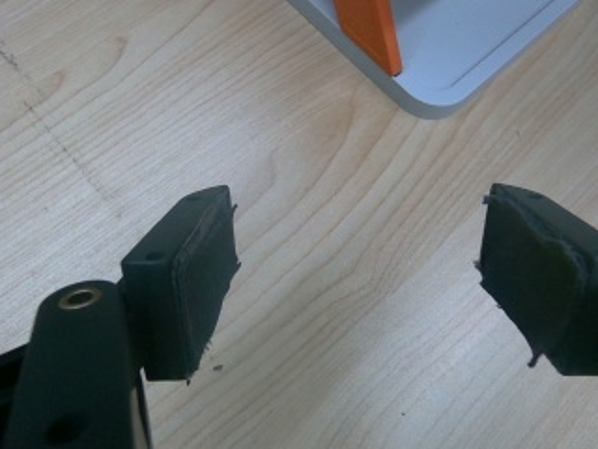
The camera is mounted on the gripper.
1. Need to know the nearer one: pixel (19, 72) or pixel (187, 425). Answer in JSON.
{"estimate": "pixel (187, 425)"}
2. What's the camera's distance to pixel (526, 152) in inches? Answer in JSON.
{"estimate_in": 7.9}
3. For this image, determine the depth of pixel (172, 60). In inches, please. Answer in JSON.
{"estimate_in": 8.2}
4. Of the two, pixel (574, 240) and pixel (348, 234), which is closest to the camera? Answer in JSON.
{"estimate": "pixel (574, 240)"}
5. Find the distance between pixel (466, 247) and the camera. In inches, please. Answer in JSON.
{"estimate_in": 7.2}
